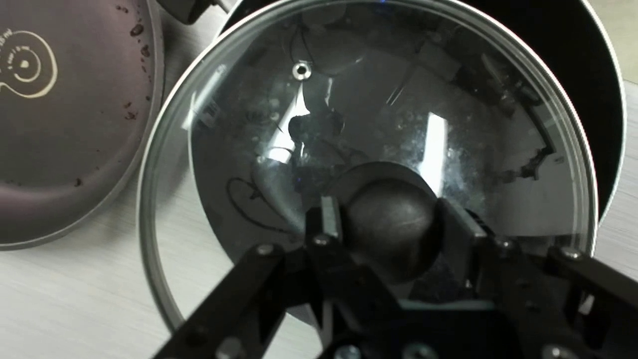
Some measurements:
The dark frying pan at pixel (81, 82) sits 32.9 cm from the camera.
